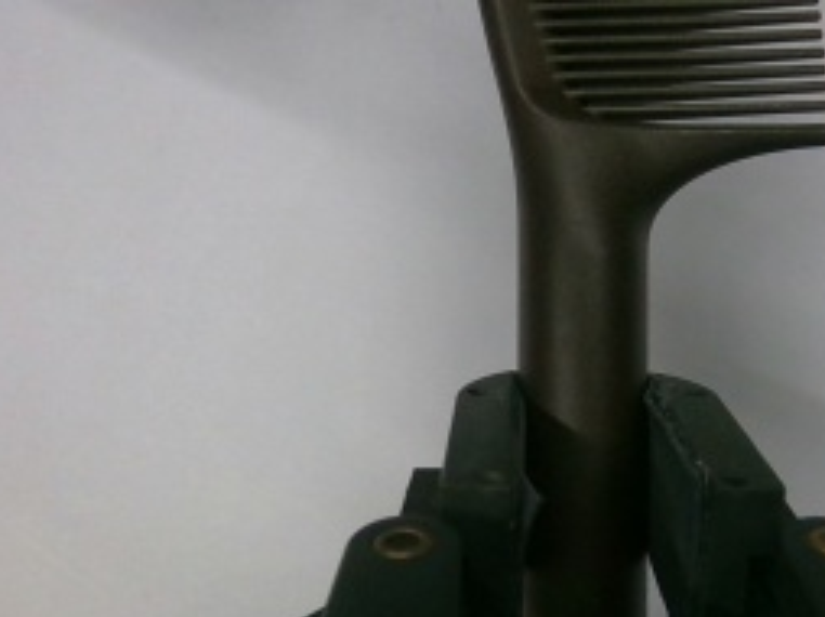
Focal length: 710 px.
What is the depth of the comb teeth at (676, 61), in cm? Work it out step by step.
Actual size: about 3.3 cm
Endpoints: (550, 61), (820, 61)
Size in pixels = 820 - 550 = 270 px
Depth = focal length * actual size / size in pixels = 710 * 3.3 / 270 = 8.7 cm
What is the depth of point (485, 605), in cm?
6.7
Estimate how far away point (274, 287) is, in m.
0.173
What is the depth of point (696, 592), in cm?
6.9
